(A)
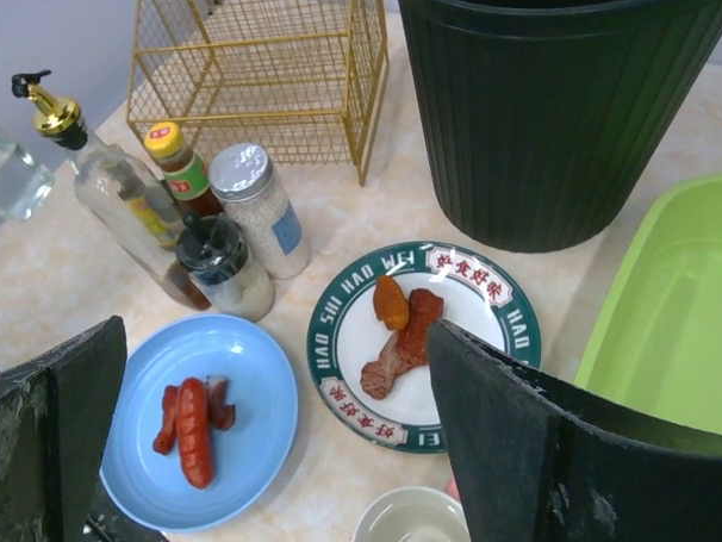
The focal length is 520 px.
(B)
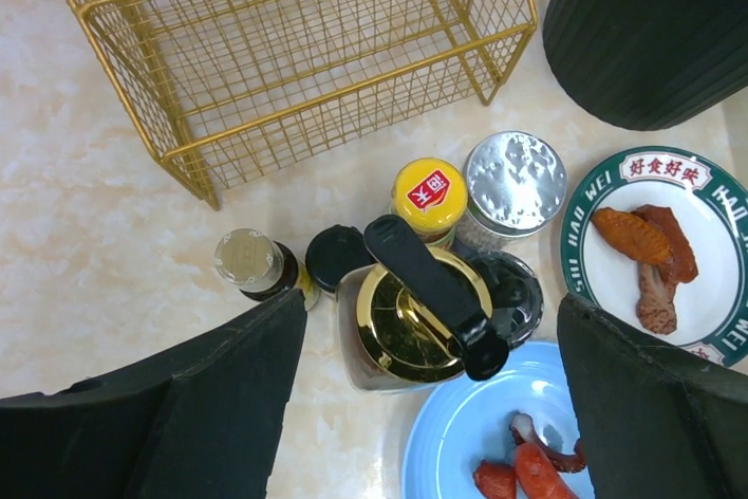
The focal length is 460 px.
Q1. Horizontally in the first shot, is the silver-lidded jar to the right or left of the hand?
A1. left

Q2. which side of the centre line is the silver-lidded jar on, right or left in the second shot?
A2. right

